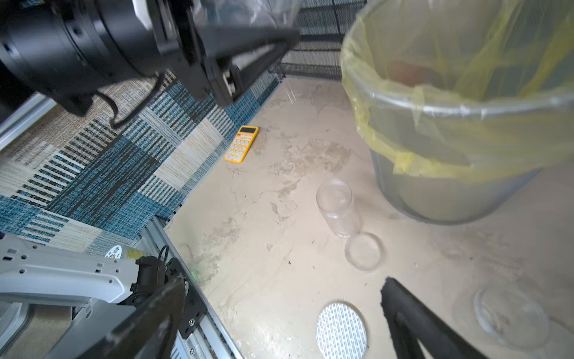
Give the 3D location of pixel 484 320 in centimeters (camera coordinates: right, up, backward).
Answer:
(28.4, -18.8, -28.5)

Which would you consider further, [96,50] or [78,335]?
[78,335]

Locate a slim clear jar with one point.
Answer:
(339,208)

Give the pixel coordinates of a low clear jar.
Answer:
(363, 251)

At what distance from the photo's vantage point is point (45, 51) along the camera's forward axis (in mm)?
134

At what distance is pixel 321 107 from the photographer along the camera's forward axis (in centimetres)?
65.0

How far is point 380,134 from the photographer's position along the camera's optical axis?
24.5cm

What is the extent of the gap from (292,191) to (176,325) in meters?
0.450

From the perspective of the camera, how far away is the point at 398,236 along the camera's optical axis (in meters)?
0.379

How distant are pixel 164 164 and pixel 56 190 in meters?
0.259

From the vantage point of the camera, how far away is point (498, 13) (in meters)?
0.279

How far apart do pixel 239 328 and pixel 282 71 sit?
0.806 metres

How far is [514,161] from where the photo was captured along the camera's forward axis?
0.170 meters

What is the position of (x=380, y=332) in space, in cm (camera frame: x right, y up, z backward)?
(15.5, -23.1, -32.3)

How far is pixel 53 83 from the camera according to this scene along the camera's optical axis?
0.146m

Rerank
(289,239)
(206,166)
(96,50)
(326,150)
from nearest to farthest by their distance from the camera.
(96,50), (289,239), (326,150), (206,166)

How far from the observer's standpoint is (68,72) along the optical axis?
0.475 ft

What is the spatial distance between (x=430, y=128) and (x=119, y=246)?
74.1 centimetres

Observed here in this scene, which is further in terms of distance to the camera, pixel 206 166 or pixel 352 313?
pixel 206 166

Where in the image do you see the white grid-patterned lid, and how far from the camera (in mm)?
(341, 331), 342 mm
